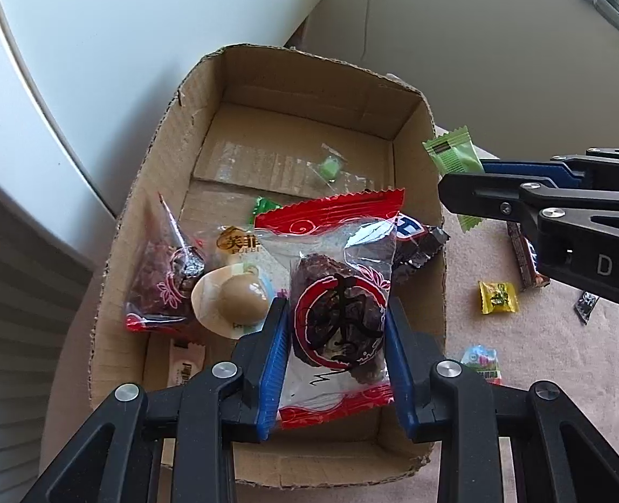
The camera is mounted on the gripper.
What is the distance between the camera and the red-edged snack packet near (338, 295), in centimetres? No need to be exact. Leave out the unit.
10

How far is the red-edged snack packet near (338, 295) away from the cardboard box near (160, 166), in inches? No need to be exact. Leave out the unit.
5

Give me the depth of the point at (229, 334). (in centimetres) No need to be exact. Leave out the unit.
16

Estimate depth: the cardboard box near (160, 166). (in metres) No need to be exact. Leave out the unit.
0.18

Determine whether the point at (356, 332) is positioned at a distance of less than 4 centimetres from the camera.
no

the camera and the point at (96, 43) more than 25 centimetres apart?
no

